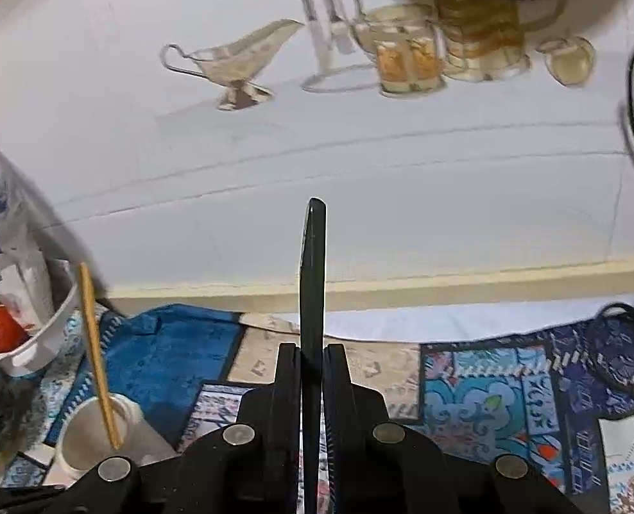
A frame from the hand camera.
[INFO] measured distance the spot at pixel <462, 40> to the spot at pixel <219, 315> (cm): 39.3
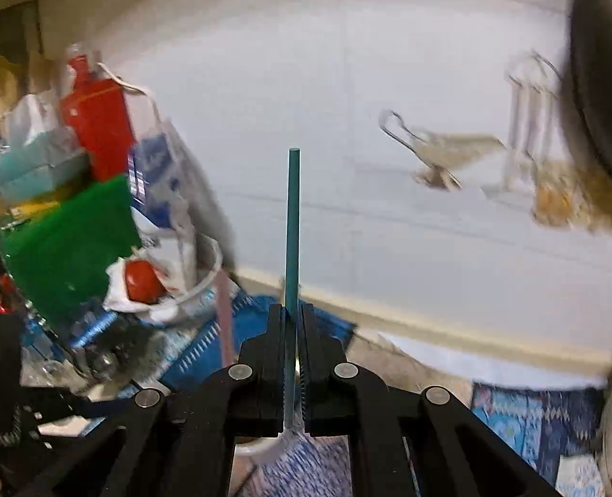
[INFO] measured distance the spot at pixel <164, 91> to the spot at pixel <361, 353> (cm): 51.6
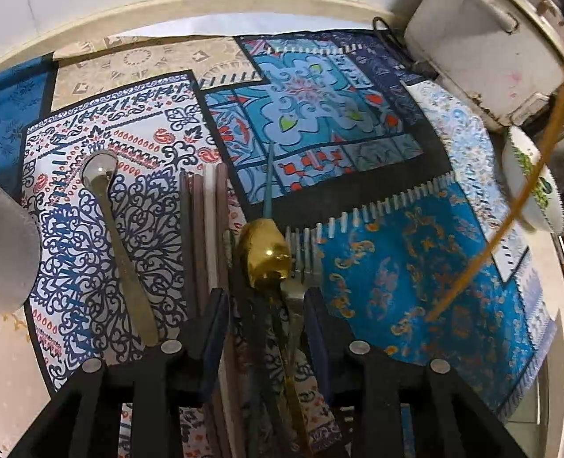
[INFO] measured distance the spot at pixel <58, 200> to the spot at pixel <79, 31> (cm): 20.2
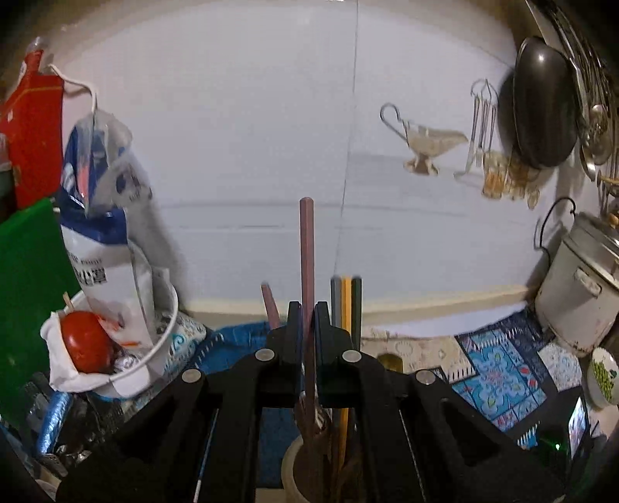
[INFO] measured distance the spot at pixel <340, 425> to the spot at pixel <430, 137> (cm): 31.7
